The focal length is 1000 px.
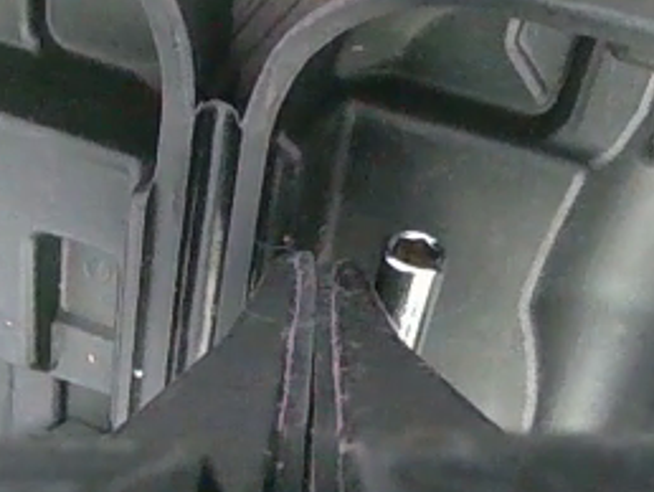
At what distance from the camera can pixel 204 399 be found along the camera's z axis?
9.3 centimetres

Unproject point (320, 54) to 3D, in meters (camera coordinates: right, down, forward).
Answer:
(-0.001, -0.026, 0.132)

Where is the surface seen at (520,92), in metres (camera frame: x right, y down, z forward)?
(0.029, -0.023, 0.146)

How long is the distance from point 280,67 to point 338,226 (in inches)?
1.46

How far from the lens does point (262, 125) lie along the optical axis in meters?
0.133

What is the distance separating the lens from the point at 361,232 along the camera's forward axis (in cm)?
15.8

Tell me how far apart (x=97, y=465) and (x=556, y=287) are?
130 mm

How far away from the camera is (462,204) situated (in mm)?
151

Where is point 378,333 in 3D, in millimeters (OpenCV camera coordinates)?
(6, 9, 112)

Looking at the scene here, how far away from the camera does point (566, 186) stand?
0.145 meters

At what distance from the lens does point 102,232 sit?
0.160 m

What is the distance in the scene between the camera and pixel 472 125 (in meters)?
0.146

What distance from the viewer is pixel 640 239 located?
0.493ft

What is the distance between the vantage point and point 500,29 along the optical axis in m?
0.142
